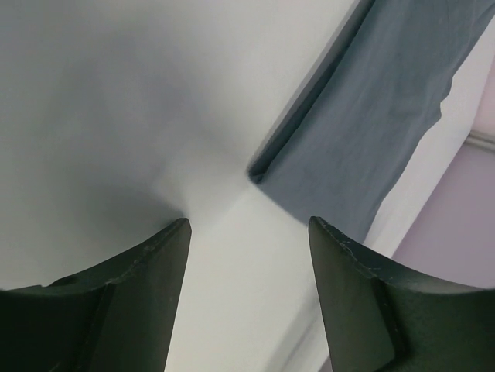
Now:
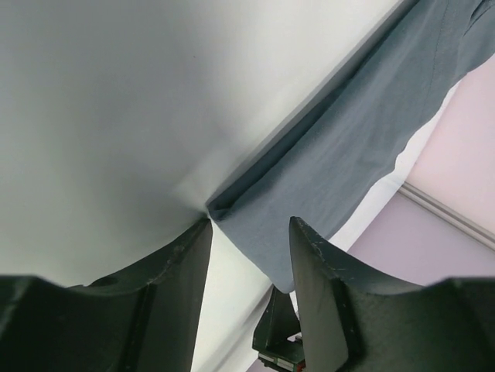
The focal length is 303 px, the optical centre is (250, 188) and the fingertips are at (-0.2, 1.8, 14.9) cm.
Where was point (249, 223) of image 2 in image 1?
[287, 185]
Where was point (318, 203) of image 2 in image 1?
[356, 160]
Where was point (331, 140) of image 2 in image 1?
[349, 99]
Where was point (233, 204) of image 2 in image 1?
[267, 169]
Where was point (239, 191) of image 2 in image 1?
[270, 158]
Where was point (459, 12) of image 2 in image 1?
out of view
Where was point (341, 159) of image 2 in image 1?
[368, 114]
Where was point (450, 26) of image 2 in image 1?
out of view
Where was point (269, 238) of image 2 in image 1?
[312, 197]
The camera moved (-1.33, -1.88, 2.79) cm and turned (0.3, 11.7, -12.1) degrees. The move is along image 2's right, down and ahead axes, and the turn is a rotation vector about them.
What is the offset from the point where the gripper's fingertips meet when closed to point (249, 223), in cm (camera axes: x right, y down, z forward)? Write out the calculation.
In image 1: (287, 185)
Lens distortion: small
Corrected for the turn = (287, 185) rotated by (-0.3, -11.7, 12.1) degrees = (225, 188)
Parallax in y = 188 − 223 = -35 px
Pixels from centre = 188 − 188 = 0 px
Depth = (focal length × move down − pixels from centre × move ahead) / parallax = (303 × (-1.88) − 0 × 2.79) / (-35) = (-569.64 − 0) / (-35) = -569.64 / (-35) = 16.3 cm
Right of the camera = (x − centre x) × depth / focal length = (249 − 250) × 16.3 / 303 = -0.1 cm
Down from the camera = (y − centre y) × depth / focal length = (223 − 188) × 16.3 / 303 = 1.9 cm
Offset = (right, down, depth) − fingertips = (-0.1, 1.9, 16.3) − (-0.2, 1.8, 14.9) = (0.1, 0.1, 1.4) cm
Is that point where the fingertips would close? maybe
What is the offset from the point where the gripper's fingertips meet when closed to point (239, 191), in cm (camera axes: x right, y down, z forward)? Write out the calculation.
In image 1: (270, 158)
Lens distortion: small
Corrected for the turn = (270, 158) rotated by (-0.3, -11.7, 12.1) degrees = (214, 158)
Parallax in y = 158 − 191 = -33 px
Pixels from centre = 158 − 188 = -30 px
Depth = (focal length × move down − pixels from centre × move ahead) / parallax = (303 × (-1.88) − (-30) × 2.79) / (-33) = (-569.64 − (-83.7)) / (-33) = -485.94 / (-33) = 14.7 cm
Right of the camera = (x − centre x) × depth / focal length = (239 − 250) × 14.7 / 303 = -0.5 cm
Down from the camera = (y − centre y) × depth / focal length = (191 − 188) × 14.7 / 303 = 0.1 cm
Offset = (right, down, depth) − fingertips = (-0.5, 0.1, 14.7) − (-0.2, 1.8, 14.9) = (-0.3, -1.7, -0.2) cm
Is that point where the fingertips would close? maybe
